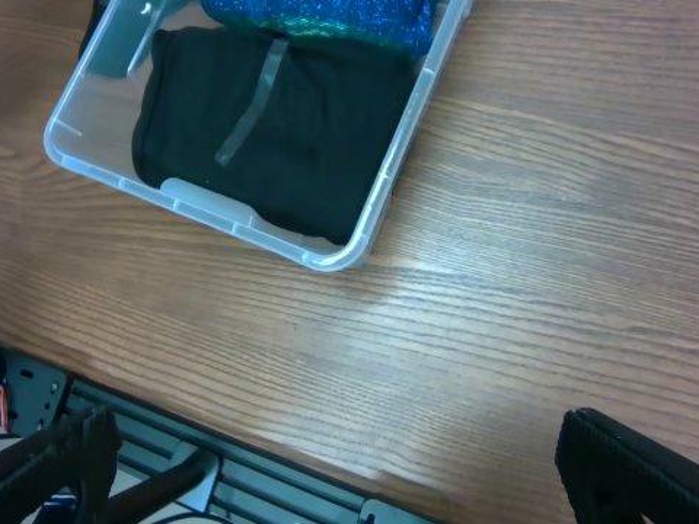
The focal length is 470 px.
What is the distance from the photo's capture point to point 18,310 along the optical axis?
1.636 ft

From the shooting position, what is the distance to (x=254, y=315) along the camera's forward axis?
453mm

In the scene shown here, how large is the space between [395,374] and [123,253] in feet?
1.004

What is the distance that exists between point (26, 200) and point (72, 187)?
0.059 m

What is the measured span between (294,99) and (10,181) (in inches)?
15.17

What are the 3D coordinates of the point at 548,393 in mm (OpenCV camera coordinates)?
(166, 110, 399)

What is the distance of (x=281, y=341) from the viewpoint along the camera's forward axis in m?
0.444

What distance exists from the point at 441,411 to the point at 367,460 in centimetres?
7.8

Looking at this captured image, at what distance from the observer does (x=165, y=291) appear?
0.473 meters

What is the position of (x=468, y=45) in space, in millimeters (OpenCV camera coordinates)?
(116, -212, 463)

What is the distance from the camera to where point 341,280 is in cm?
44.5

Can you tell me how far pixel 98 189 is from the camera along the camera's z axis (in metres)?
0.507

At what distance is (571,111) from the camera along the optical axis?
0.436 meters

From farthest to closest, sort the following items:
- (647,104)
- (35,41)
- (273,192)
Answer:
1. (35,41)
2. (647,104)
3. (273,192)

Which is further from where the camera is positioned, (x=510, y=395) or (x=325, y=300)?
(x=325, y=300)

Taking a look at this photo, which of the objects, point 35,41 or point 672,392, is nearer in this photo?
point 672,392

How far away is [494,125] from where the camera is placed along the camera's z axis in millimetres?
445

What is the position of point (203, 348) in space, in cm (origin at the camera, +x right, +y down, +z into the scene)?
(-14.2, 8.4, 45.6)

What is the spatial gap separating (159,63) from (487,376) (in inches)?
15.60

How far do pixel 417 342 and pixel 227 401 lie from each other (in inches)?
7.30

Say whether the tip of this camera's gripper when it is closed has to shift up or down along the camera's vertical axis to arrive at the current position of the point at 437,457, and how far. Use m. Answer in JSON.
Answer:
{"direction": "down", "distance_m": 0.132}

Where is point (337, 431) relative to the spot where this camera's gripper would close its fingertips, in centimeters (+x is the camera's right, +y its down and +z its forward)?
(-0.8, 11.7, 32.6)

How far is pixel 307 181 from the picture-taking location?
1.139ft

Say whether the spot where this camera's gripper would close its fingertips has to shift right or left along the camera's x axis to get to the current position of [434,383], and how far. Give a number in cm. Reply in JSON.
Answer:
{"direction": "right", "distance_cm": 7.7}

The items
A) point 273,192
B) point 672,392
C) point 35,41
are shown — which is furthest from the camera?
point 35,41

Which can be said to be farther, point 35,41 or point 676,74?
point 35,41

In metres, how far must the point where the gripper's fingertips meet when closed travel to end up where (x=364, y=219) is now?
0.224
